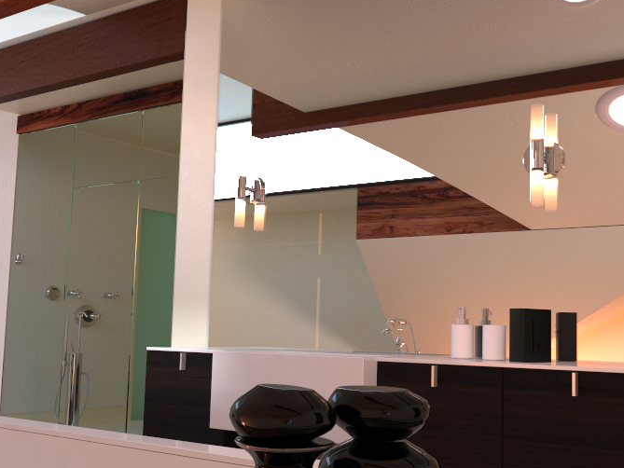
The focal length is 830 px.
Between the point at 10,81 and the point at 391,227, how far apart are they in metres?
2.67

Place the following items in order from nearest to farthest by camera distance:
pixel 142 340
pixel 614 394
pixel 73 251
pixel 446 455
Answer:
1. pixel 614 394
2. pixel 446 455
3. pixel 142 340
4. pixel 73 251

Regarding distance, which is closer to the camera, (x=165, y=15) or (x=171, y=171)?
(x=165, y=15)

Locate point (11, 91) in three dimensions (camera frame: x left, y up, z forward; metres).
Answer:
(1.68, 0.79, 4.61)

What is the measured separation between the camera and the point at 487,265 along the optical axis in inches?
110

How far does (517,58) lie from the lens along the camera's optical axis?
9.37 ft

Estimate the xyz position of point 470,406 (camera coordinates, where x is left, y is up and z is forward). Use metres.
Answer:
(-0.46, -0.50, 2.39)

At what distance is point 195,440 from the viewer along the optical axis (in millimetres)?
2982

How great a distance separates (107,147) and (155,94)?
1.78 feet

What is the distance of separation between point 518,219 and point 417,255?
0.39 m

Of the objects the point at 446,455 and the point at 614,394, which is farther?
the point at 446,455

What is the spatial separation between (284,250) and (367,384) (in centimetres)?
91

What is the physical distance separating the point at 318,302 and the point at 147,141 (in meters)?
2.65

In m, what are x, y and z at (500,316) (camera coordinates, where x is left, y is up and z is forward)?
(-0.62, -0.27, 2.75)

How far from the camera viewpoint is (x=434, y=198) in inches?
116

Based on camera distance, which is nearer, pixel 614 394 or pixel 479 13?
pixel 614 394

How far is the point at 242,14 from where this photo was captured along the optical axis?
364 cm

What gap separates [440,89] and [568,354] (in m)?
1.05

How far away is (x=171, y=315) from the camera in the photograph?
16.7 feet

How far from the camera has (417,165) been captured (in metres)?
3.01

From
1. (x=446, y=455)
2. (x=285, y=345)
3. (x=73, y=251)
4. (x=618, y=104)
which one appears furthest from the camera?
(x=73, y=251)

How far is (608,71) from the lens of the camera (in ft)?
8.74

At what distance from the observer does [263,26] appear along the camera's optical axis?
11.7 feet
